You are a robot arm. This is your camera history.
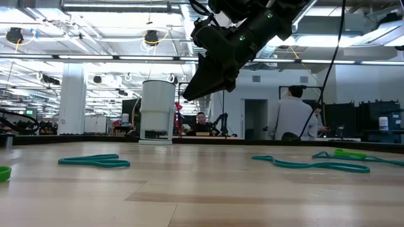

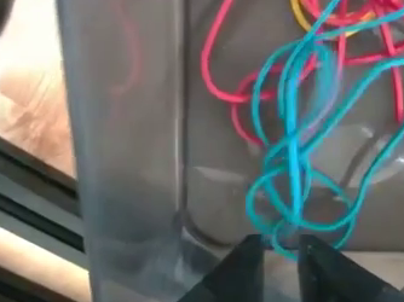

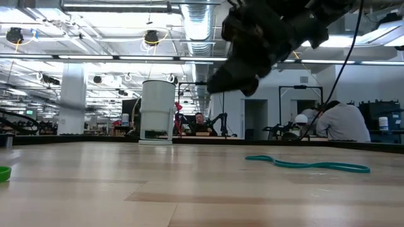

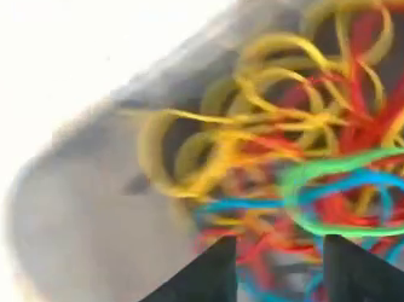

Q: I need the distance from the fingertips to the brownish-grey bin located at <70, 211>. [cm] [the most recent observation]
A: approximately 10.9 cm
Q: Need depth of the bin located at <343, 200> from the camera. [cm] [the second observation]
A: approximately 15.9 cm
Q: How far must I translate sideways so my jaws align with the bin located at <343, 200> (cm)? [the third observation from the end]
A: 2.8 cm right
